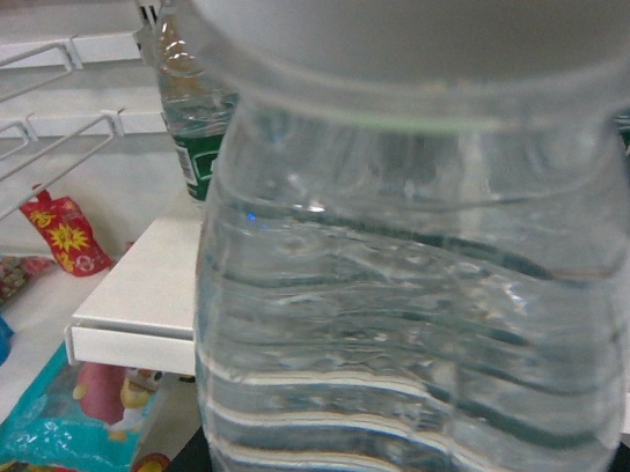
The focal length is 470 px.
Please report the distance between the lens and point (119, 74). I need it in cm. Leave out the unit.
61.3

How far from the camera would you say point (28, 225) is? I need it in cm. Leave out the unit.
82.8

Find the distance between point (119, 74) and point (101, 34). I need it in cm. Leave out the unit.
5.5

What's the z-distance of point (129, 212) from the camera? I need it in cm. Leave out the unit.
77.2

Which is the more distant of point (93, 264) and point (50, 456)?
point (93, 264)

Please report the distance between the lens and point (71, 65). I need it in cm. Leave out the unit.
58.1

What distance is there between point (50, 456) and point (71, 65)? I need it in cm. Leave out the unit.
46.2

